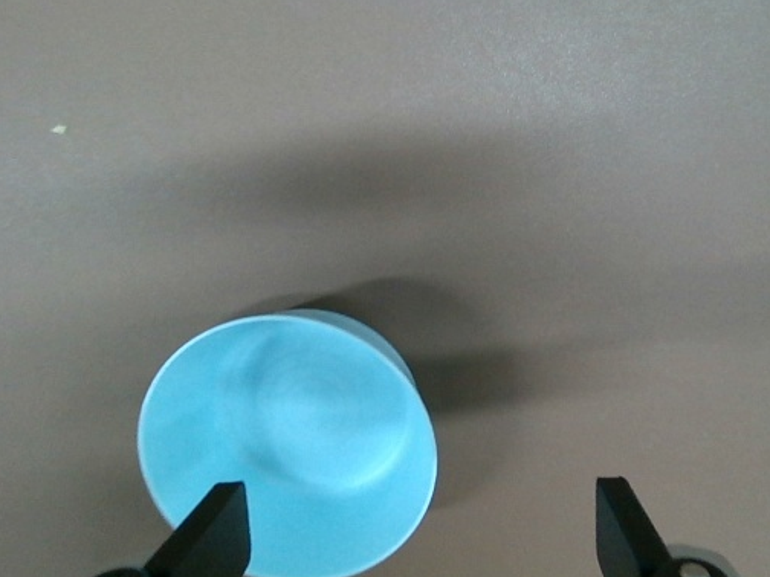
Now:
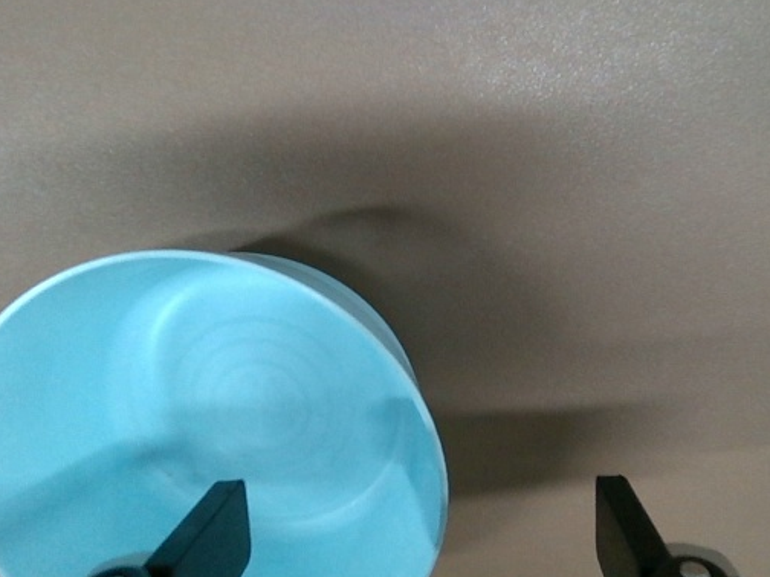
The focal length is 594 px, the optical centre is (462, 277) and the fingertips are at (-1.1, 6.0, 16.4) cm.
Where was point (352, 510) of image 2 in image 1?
[375, 477]
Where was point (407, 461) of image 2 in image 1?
[410, 447]
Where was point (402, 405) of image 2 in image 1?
[408, 408]
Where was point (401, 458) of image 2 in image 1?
[407, 444]
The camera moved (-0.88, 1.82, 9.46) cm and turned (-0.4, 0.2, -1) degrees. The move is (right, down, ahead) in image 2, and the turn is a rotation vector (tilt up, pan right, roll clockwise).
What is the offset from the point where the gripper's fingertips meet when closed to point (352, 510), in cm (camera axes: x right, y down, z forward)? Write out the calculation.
Match in image 1: (375, 477)
Lens distortion: small
With the camera's turn undone = (375, 477) rotated by (0.4, -0.2, 1) degrees = (370, 471)
Disparity in y = 471 − 510 = -39 px
Pixels from centre = 471 − 277 = 194 px
Depth = (focal length × move down − pixels from centre × move ahead) ÷ disparity = (594 × 1.82 − 194 × 9.46) ÷ (-39) = (1081.08 − 1835.24) ÷ (-39) = -754.16 ÷ (-39) = 19.3 cm
Right of the camera = (x − centre x) × depth ÷ focal length = (352 − 462) × 19.3 ÷ 594 = -3.6 cm
Down from the camera = (y − centre y) × depth ÷ focal length = (510 − 277) × 19.3 ÷ 594 = 7.6 cm
Offset = (right, down, depth) − fingertips = (-3.6, 7.6, 19.3) − (-1.1, 6.0, 16.4) = (-2.5, 1.6, 2.9) cm
Would the fingertips close on that exact spot? no
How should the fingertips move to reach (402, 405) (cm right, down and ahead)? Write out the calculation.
Match in image 1: (408, 408)
Lens distortion: small
With the camera's turn undone = (408, 408) rotated by (0.4, -0.2, 1) degrees = (404, 403)
Disparity in x = 404 − 402 = 2 px, too small to triangulate
Depth ≈ 18.3 cm
Right of the camera = (x − centre x) × depth ÷ focal length = (402 − 462) × 18.3 ÷ 594 = -1.8 cm
Down from the camera = (y − centre y) × depth ÷ focal length = (405 − 277) × 18.3 ÷ 594 = 3.9 cm
Offset = (right, down, depth) − fingertips = (-1.8, 3.9, 18.3) − (-1.1, 6.0, 16.4) = (-0.7, -2.1, 1.9) cm
Would the fingertips close on that exact spot? no
